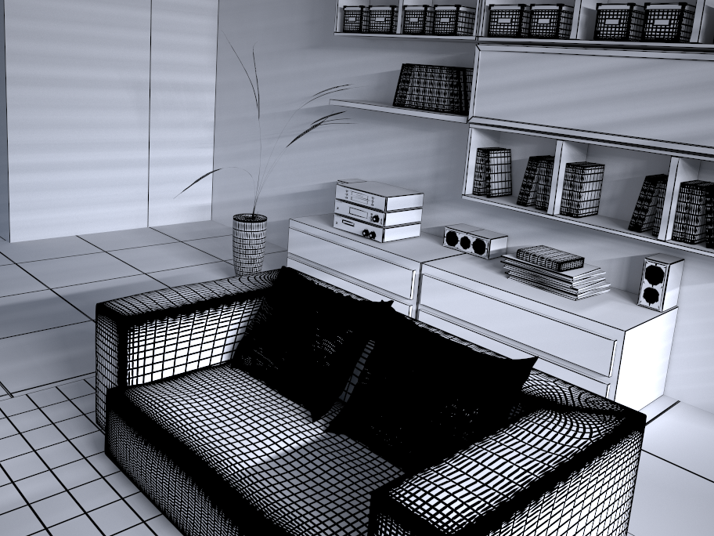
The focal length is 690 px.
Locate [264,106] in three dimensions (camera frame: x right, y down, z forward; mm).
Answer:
(-734, -1271, 5377)

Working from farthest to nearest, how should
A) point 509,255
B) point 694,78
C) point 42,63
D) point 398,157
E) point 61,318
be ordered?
point 42,63 > point 398,157 > point 61,318 > point 509,255 > point 694,78

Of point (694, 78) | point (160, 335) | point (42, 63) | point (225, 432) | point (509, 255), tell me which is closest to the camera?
point (225, 432)

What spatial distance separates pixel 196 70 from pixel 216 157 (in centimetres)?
76

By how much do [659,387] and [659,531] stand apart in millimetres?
1086

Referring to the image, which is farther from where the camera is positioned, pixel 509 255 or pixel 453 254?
pixel 453 254

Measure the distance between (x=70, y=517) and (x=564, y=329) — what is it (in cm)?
205

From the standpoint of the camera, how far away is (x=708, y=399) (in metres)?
3.24

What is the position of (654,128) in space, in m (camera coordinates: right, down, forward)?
(1.28, -0.60, 2.91)

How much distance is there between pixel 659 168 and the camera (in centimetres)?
320

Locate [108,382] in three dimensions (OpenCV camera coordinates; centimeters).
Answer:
(-88, 40, 250)

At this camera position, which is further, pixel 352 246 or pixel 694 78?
pixel 352 246

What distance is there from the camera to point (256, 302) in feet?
8.97

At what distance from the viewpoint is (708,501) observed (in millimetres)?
2568

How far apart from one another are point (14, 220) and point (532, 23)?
12.7ft

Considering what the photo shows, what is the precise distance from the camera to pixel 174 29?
543 centimetres

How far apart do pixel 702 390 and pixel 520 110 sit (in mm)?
1569

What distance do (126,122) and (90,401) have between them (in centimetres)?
306

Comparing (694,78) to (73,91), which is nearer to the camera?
(694,78)

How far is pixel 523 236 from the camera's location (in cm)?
382

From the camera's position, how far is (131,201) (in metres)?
5.60

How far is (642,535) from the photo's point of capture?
2.35 m

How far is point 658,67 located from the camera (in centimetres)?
285
